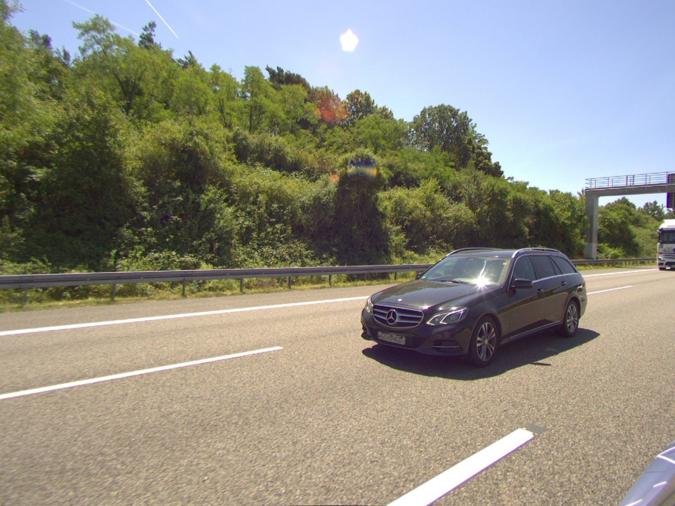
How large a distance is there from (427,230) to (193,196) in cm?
1619

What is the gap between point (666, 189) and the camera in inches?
1490

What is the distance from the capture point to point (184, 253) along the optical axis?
53.2 feet

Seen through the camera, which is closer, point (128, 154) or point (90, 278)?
point (90, 278)

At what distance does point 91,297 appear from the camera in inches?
453

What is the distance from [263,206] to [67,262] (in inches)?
359

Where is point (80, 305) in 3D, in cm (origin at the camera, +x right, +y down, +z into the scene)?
(-646, 128, 1048)

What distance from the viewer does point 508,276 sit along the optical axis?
7.17m

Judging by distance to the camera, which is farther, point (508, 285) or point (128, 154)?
point (128, 154)

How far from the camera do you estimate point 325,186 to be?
77.9 ft

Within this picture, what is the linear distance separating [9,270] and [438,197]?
27.1 metres

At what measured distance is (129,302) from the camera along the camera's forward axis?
10945 millimetres

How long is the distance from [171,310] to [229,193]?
11676 mm

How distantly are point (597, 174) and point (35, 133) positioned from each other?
45054 millimetres

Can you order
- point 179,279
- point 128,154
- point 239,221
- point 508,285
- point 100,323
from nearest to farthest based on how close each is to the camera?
point 508,285
point 100,323
point 179,279
point 128,154
point 239,221

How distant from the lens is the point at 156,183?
1725 centimetres

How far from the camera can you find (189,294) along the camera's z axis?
1285cm

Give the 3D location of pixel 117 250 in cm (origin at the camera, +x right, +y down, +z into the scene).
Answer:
(-803, -9, 1519)

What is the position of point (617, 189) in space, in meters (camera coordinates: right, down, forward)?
(26.70, -5.86, 40.01)

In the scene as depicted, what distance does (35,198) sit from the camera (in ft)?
51.0

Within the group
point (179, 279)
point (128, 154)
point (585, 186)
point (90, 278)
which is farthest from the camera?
point (585, 186)

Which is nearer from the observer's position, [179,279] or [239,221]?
[179,279]

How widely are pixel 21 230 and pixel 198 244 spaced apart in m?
5.70
